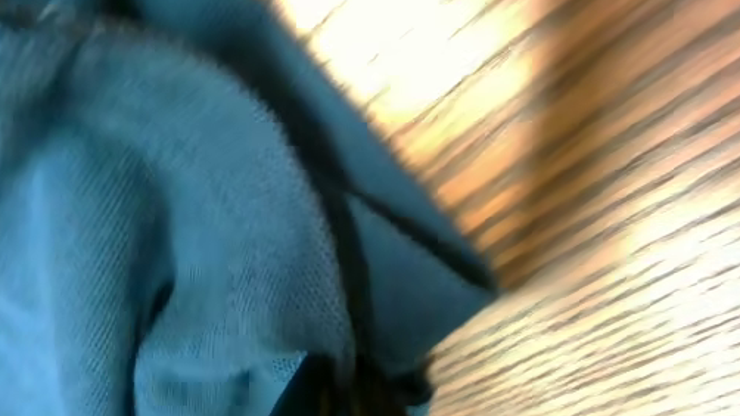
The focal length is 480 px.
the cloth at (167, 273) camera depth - 99 millimeters
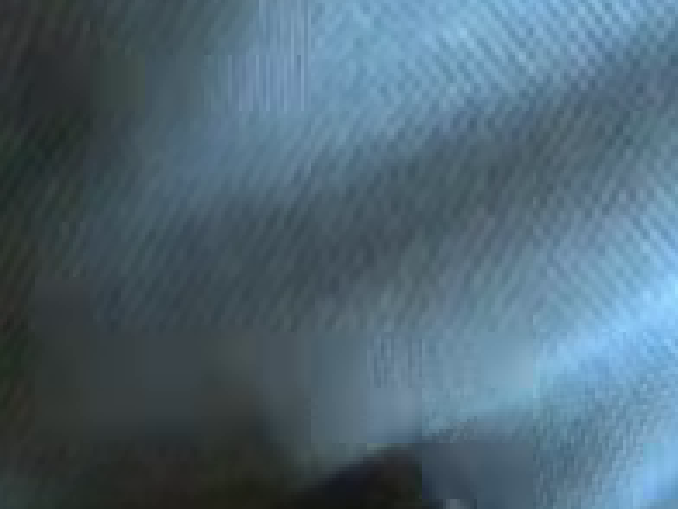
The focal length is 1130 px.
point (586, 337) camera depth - 97 millimeters
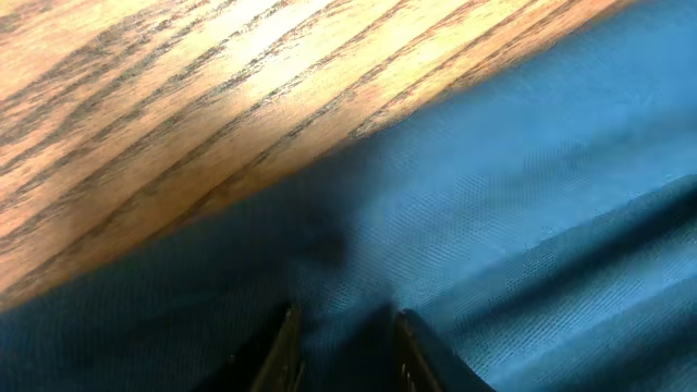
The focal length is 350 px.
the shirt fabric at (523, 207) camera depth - 101 millimeters
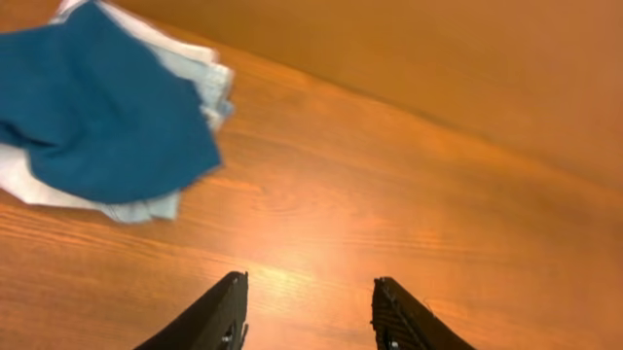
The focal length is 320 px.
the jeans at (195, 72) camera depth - 440 millimeters
